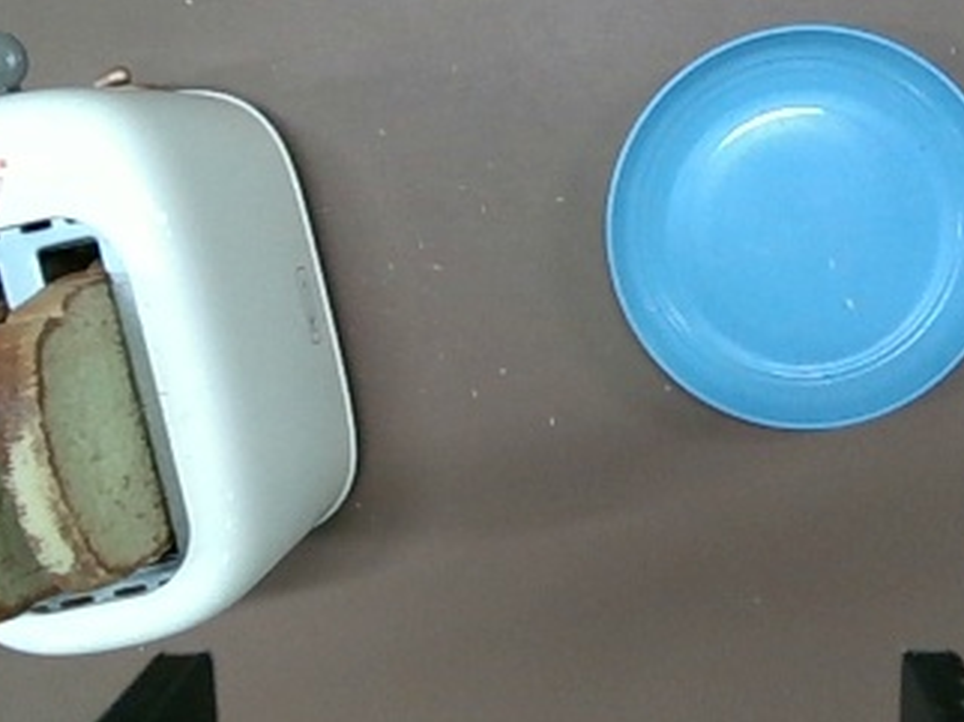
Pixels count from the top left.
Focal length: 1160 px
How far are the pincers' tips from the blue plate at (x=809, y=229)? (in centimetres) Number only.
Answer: 43.9
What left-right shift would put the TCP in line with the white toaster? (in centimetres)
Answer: 15.5 left
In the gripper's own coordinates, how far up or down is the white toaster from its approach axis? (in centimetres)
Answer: 0.2 up
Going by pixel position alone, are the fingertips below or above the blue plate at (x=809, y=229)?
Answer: below
